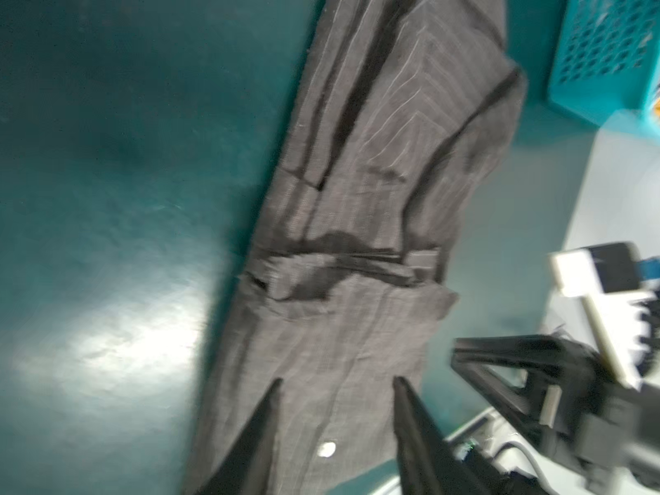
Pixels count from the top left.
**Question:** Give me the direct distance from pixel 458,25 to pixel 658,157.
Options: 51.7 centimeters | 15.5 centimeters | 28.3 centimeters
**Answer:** 51.7 centimeters

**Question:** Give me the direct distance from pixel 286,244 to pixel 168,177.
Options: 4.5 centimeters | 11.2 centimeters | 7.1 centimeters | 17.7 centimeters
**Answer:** 7.1 centimeters

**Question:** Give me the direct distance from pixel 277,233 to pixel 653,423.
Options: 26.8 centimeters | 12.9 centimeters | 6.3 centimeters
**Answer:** 26.8 centimeters

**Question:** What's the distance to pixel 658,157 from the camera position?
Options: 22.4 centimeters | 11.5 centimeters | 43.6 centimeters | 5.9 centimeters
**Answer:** 43.6 centimeters

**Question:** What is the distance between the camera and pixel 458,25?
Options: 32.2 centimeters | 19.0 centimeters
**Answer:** 19.0 centimeters

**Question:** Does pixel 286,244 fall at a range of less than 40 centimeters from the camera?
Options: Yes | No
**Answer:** Yes

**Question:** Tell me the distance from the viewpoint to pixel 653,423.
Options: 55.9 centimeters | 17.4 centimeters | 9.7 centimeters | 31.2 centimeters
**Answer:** 17.4 centimeters

